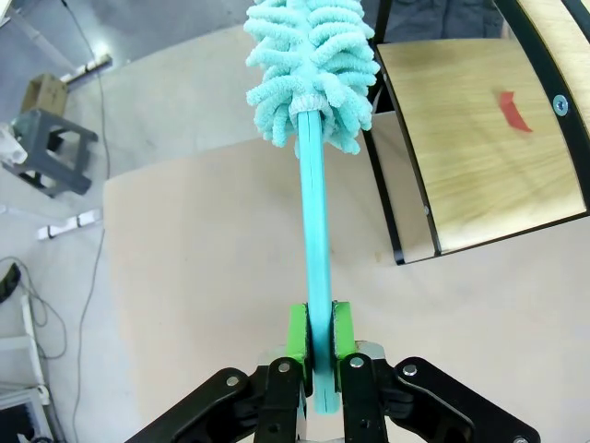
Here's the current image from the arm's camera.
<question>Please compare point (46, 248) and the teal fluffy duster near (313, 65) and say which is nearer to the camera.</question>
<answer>teal fluffy duster near (313, 65)</answer>
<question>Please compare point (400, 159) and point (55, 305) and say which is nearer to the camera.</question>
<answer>point (400, 159)</answer>
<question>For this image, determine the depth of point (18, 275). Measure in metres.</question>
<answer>1.38</answer>
